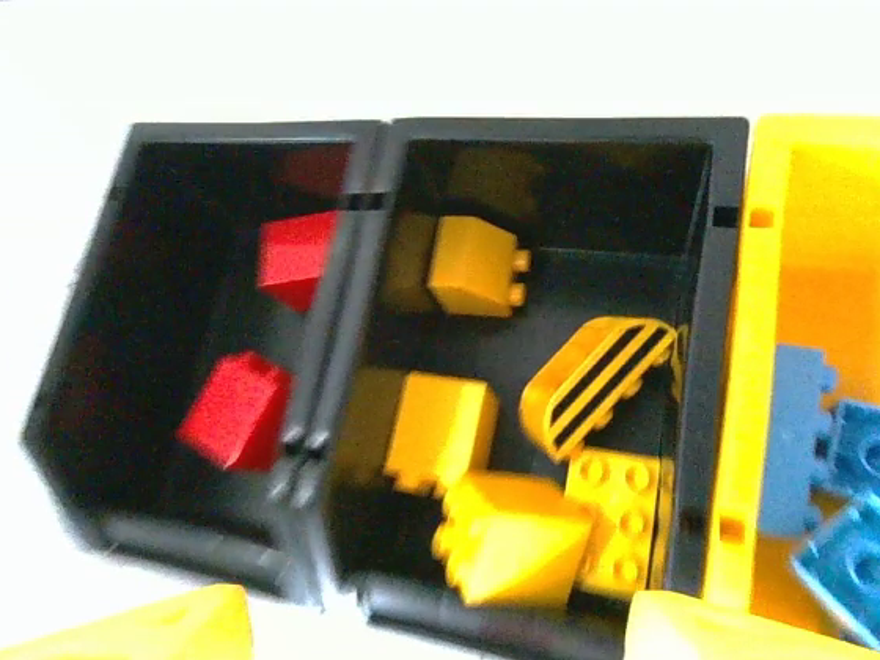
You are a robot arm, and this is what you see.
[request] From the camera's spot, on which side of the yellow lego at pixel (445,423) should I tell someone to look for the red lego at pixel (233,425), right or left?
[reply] left
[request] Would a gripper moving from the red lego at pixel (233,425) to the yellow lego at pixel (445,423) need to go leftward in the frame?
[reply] no
